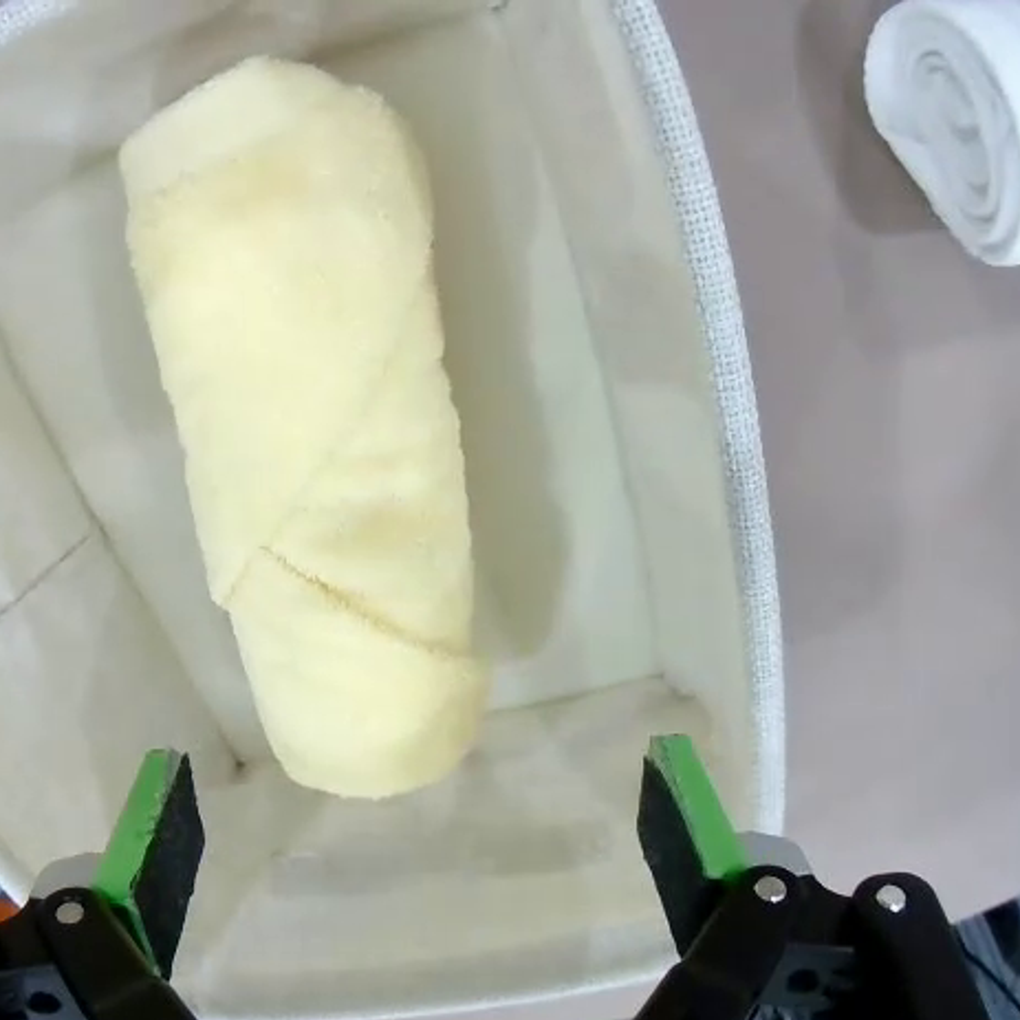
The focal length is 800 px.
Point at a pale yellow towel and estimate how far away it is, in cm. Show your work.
Location: (311, 430)
Edges: (182, 446), (457, 410)
Span in the image = √((457 - 182)² + (446 - 410)²) = 277 px
Physical span ≈ 7.9 cm
Depth = focal length · physical span / span in the image = 800 · 7.9 / 277 = 22.8 cm
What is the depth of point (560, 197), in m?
0.228
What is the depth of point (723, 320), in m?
0.119
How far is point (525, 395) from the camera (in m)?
0.265
